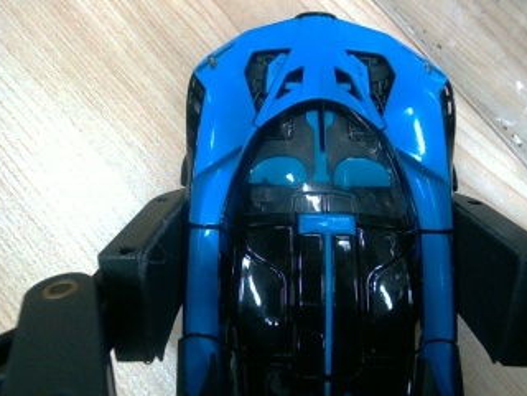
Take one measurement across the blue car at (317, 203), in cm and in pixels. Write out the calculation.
Physical span ≈ 5.5 cm
Opposite edges: (190, 203), (450, 203)
Apparent span = 450 − 190 = 260 px
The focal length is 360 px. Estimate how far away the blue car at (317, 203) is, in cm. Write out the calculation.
Distance = focal length × physical span / apparent span = 360 × 5.5 / 260 = 7.6 cm
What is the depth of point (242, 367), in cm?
6.4
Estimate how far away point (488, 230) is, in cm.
7.1
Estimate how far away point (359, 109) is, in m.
0.087
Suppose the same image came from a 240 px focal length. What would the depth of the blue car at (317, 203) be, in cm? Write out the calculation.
Distance = focal length × physical span / apparent span = 240 × 5.5 / 260 = 5.1 cm
